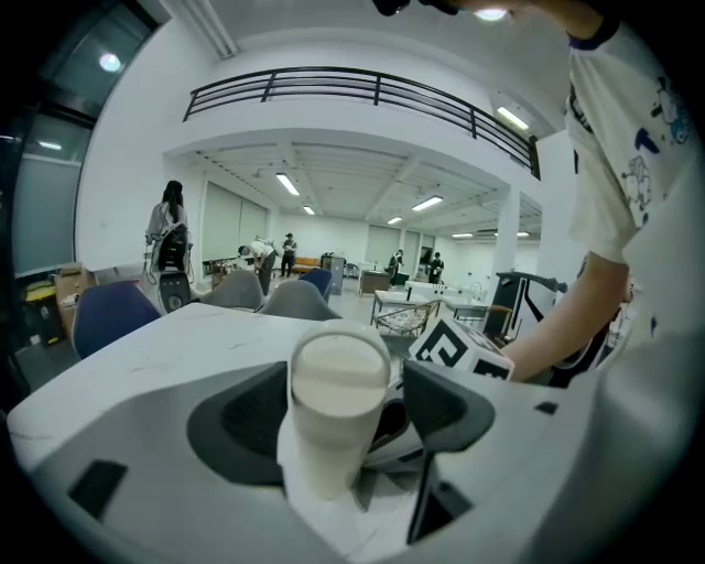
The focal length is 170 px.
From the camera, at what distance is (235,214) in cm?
364.9

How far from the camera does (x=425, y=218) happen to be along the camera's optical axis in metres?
4.49

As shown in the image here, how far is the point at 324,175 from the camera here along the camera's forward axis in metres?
3.19

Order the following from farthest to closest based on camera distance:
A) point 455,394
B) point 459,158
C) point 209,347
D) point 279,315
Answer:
point 459,158
point 279,315
point 209,347
point 455,394

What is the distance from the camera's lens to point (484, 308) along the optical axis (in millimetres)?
1946

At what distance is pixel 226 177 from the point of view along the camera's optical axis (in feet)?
9.41

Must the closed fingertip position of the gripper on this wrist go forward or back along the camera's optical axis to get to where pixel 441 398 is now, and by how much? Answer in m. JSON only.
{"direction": "back", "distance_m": 0.048}

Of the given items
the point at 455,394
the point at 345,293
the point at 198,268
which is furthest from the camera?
the point at 345,293

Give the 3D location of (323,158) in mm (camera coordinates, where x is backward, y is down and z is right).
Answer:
(-2435, -2128, -450)

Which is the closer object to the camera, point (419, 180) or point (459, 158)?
point (459, 158)

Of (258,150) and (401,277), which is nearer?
(258,150)

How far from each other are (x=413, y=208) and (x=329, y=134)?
2778mm

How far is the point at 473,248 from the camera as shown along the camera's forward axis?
429.0 cm

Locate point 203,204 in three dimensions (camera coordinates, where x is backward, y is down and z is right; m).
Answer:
(-2.431, -1.520, -2.858)

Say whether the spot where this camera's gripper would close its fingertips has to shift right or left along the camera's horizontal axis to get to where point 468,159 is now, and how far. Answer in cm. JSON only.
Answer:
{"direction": "right", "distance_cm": 150.1}

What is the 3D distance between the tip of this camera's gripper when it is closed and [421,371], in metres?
0.05

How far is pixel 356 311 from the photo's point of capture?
346.4 cm

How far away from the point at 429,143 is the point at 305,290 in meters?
2.12

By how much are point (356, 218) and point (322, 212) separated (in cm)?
108.2

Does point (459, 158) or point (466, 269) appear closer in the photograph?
point (459, 158)

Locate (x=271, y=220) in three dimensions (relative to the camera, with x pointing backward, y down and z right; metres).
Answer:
(-4.794, -1.939, -2.470)

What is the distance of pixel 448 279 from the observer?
185.80 inches

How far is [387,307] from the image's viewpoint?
6.185 ft

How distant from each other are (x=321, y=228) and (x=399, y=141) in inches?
150.24

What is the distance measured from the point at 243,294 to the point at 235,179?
12.913 feet

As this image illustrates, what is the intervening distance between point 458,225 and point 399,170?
9.974 feet

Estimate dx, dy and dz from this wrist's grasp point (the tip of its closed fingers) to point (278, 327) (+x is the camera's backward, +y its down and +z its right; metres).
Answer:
(-0.351, 0.083, -0.220)
